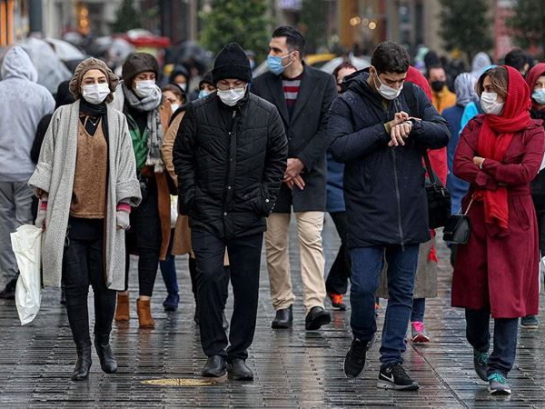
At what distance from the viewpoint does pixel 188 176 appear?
59.1 feet

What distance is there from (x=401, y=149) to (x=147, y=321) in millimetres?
4700

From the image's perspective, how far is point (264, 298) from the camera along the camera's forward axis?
81.9ft

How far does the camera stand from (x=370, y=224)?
1748 centimetres

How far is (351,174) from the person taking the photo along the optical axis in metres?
17.8

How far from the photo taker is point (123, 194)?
18117 mm

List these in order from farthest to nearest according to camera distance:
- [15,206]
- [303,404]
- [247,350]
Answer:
[15,206] > [247,350] > [303,404]

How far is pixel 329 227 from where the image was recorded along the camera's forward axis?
36746 mm

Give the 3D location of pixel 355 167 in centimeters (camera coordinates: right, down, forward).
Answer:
(47, -21, 1767)

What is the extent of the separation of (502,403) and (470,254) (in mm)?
1022

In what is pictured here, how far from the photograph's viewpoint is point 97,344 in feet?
60.7

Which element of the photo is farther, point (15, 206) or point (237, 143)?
point (15, 206)

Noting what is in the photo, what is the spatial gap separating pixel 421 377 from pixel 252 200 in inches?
59.7

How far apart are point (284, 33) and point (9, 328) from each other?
9.15 ft

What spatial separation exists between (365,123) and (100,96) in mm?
1563

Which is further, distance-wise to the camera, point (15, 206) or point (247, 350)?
point (15, 206)

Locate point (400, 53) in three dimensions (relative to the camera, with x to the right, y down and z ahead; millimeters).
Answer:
(704, -834, 17323)

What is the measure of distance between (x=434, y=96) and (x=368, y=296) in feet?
49.2

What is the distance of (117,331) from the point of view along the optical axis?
70.8ft

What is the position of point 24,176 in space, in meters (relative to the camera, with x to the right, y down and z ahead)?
(-1.93, -0.22, 24.47)

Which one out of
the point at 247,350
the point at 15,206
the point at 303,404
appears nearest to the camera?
the point at 303,404

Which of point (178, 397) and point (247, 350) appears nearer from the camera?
point (178, 397)

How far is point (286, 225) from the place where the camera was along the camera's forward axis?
22078 millimetres
